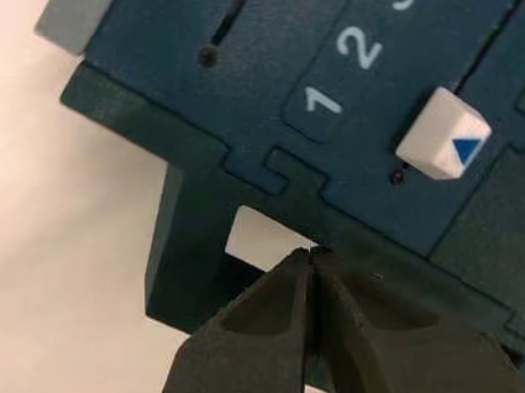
Q1. Suppose the bottom switch and a cup placed at the exact middle of the image trade positions. Which way does the bottom switch travel, left or right?
A1. left

Q2. Would the NumPy slice img[:, :img.shape[1] // 2] include the bottom switch?
A2. no

